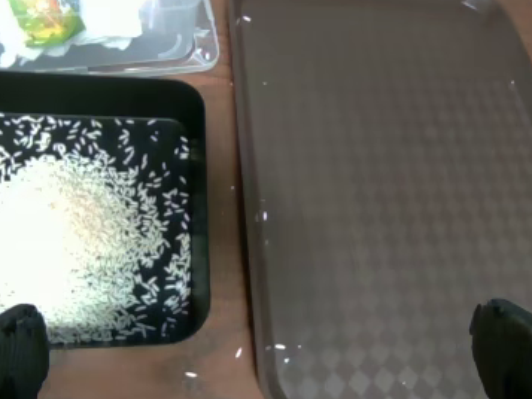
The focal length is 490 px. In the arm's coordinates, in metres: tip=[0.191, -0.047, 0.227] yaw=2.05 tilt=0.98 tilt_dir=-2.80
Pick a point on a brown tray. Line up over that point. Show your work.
Brown tray: pixel (420, 215)
Spot straight below the gripper: (178, 395)
Error right in the picture ≈ 0.182 m
Error up in the picture ≈ 0.133 m
Picture right, in the arm's axes = (cos(yaw), sin(yaw)) = (cos(2.05), sin(2.05)) = (-0.461, 0.887)
Picture up, in the arm's axes = (-sin(yaw), cos(yaw)) = (-0.887, -0.461)
Move = error right · picture right + error up · picture up = 0.182 · (-0.461, 0.887) + 0.133 · (-0.887, -0.461) = (-0.202, 0.100) m
Goal = tip + move = (0.191, -0.047) + (-0.202, 0.100) = (-0.011, 0.053) m
Length of the move = √((-0.202)² + 0.100²) = 0.225 m
Lined up before the move (within 0.02 m)? 0.225 ≥ 0.02, so no
